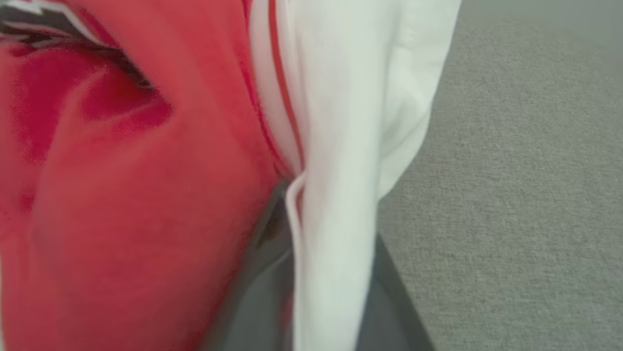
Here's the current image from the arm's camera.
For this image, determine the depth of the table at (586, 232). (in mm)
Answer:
Somewhere near 193 millimeters.
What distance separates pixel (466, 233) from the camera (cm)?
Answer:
I'd estimate 17.8 centimeters.
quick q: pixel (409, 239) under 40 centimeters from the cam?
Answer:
yes
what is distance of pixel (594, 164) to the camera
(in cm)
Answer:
That's 22.4 centimeters.
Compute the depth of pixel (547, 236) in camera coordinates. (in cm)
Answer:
It's 18.7 centimeters away.
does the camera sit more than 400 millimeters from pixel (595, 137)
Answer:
no
